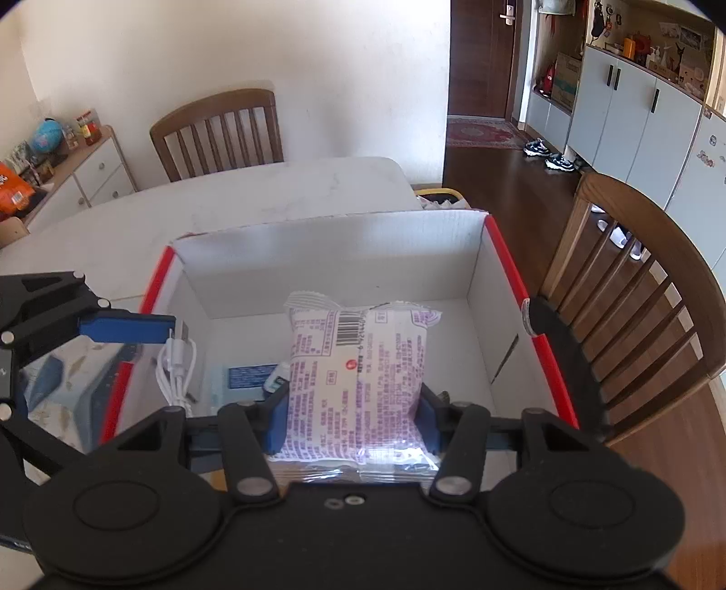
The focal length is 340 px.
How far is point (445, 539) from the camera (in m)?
0.042
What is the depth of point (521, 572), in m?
0.034
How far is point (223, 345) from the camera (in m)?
0.322
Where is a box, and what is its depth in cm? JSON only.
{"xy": [568, 68], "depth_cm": 151.3}
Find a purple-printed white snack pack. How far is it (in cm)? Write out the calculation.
Position in the image: (356, 363)
Endpoints: (290, 376), (421, 383)
Span in the image = √((421 - 290)² + (383 - 376)²) = 131 px
Actual span ≈ 5.1 cm
Depth = focal length · actual span / span in the image = 340 · 5.1 / 131 = 13.2 cm
